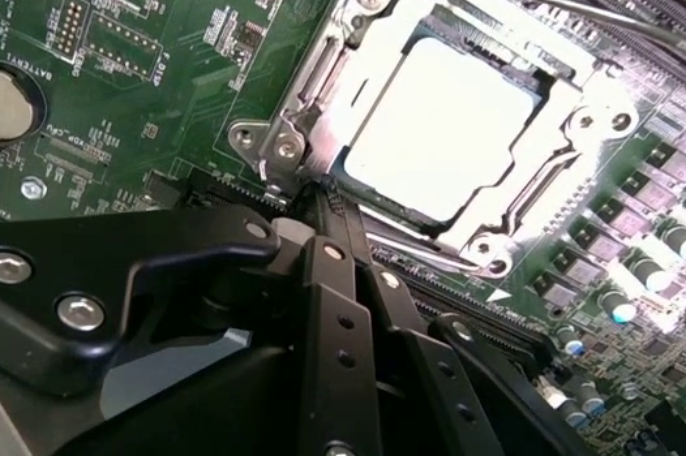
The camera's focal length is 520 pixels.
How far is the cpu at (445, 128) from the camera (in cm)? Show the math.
Actual span: about 4.4 cm
Endpoints: (400, 202), (486, 64)
Span in the image = sqrt((486 - 400)^2 + (202 - 64)^2) = 163 px
Distance from the camera = focal length * actual span / span in the image = 520 * 4.4 / 163 = 14.0 cm
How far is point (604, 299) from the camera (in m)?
0.18
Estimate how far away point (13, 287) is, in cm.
7.2
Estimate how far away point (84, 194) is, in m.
0.17
